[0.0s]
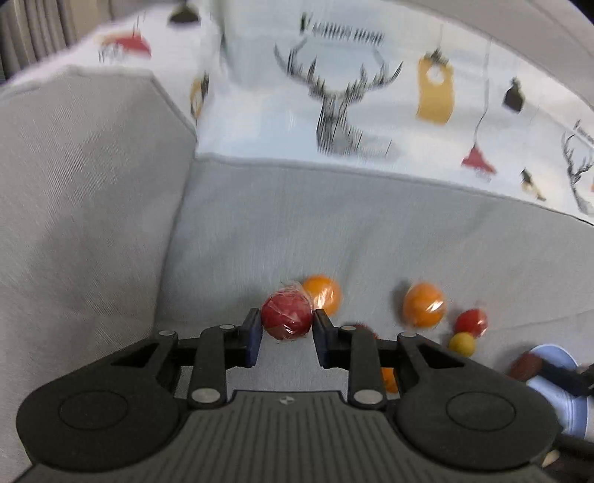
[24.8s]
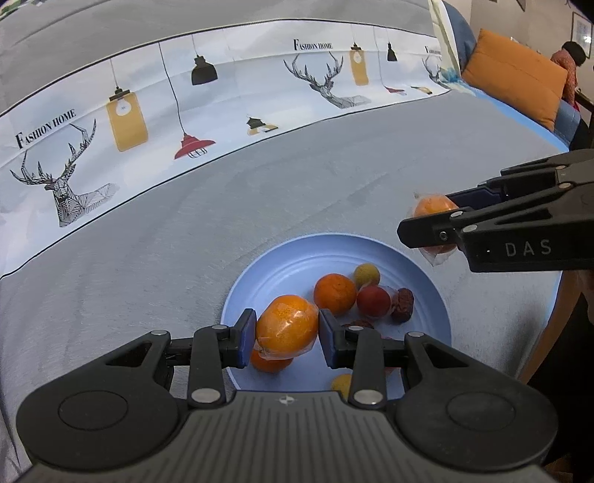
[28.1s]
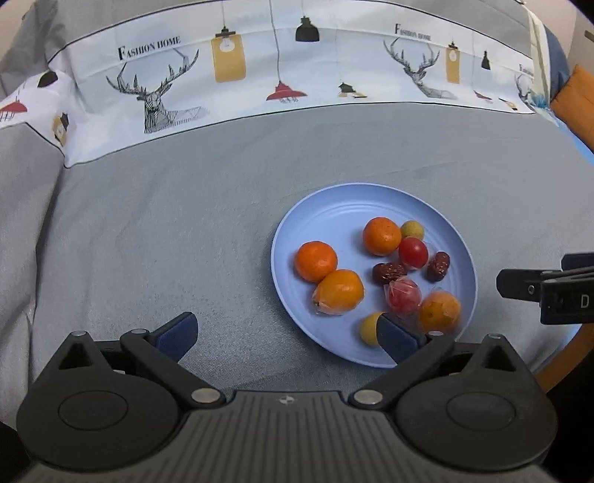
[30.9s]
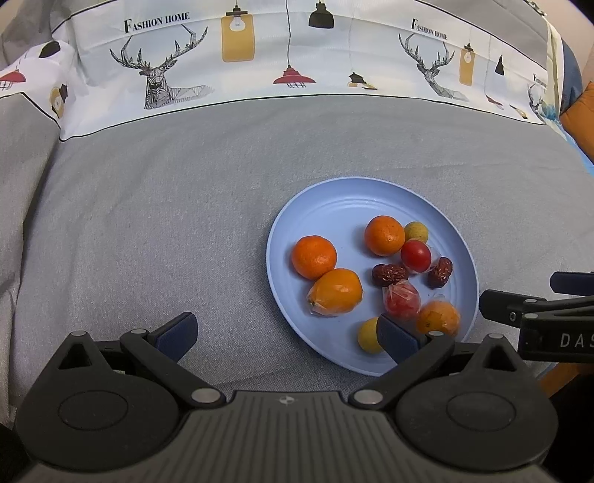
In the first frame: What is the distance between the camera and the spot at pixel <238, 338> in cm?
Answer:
~10.7 cm
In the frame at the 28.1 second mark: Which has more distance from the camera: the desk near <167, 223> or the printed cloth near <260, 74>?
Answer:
the printed cloth
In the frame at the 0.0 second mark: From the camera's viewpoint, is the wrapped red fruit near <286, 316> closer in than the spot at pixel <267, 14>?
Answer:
yes
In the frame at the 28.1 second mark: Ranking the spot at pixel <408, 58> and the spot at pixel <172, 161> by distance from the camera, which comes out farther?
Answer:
the spot at pixel <408, 58>
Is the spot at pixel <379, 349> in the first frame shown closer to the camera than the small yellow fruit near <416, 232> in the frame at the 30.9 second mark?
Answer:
yes
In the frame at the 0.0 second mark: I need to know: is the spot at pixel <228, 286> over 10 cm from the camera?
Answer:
yes
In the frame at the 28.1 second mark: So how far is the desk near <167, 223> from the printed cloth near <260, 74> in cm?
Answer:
~37.1 cm
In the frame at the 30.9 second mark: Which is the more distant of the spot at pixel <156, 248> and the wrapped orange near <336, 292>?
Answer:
the spot at pixel <156, 248>
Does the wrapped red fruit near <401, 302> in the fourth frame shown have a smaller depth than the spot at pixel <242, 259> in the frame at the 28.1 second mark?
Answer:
yes
